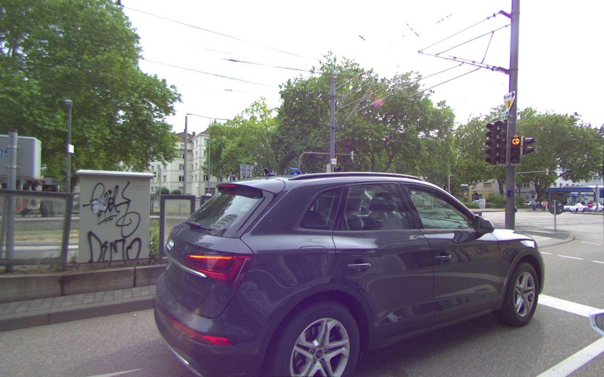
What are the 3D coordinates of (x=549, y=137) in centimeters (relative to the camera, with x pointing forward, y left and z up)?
(6159, -4878, 1022)

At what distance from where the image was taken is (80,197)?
12.9ft

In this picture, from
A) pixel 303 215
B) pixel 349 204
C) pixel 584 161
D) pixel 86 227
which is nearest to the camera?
pixel 303 215

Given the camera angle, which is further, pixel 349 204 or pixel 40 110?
pixel 40 110

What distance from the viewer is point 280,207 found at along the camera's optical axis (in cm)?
218

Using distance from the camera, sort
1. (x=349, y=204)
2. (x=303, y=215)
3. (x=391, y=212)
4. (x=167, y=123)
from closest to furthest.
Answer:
(x=303, y=215) < (x=391, y=212) < (x=349, y=204) < (x=167, y=123)

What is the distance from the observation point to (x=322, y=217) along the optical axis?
232cm

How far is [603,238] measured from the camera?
1086cm

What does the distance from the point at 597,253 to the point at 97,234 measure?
35.2 feet

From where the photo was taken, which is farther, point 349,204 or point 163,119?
point 163,119

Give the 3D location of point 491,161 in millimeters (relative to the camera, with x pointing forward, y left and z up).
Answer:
(10123, -6133, 914)

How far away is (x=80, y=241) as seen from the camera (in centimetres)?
392

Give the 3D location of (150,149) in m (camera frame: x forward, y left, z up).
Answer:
(35.57, 17.72, 4.60)

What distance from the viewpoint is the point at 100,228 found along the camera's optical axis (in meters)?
4.03

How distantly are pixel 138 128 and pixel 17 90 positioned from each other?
10.8 metres

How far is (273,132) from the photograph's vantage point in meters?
44.3

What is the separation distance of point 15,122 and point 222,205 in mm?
33919

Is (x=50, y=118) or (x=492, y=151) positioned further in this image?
(x=50, y=118)

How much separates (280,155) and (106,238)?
160ft

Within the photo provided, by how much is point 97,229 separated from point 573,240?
13125mm

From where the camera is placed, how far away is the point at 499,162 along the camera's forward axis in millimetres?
9882

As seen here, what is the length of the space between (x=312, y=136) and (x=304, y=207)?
140ft

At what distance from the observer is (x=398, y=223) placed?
9.25 feet
